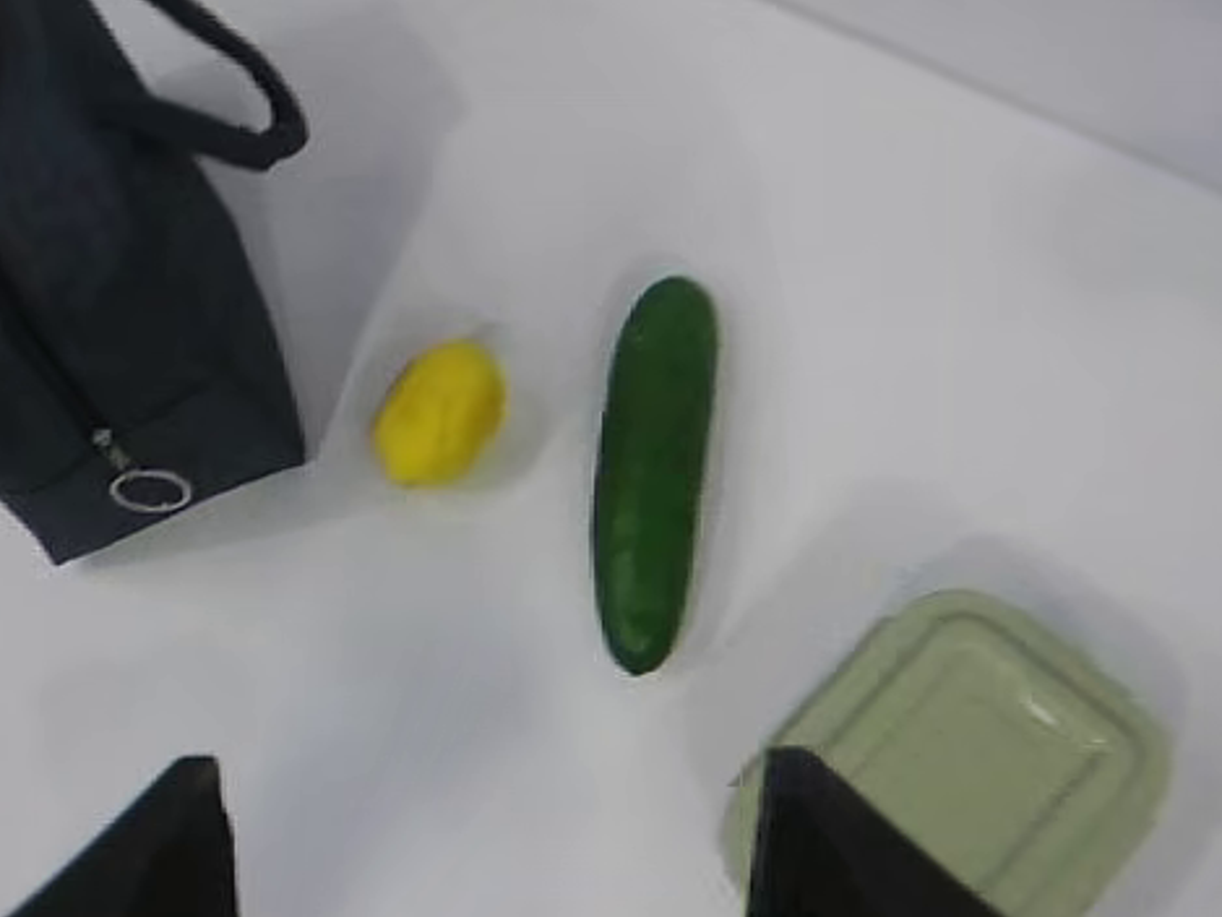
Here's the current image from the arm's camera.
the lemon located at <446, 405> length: 67 millimetres.
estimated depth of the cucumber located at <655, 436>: 503 millimetres.
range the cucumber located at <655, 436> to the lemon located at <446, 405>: 86 millimetres.
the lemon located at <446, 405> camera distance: 520 millimetres.
